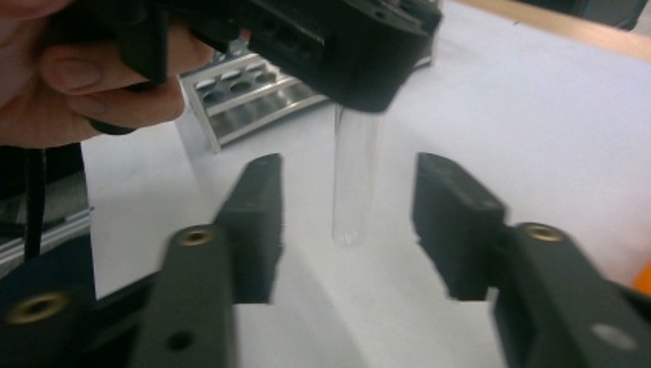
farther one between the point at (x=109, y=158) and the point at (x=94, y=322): the point at (x=109, y=158)
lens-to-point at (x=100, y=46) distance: 4.8 inches
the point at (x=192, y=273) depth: 2.4 inches
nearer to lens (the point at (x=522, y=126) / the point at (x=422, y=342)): the point at (x=422, y=342)
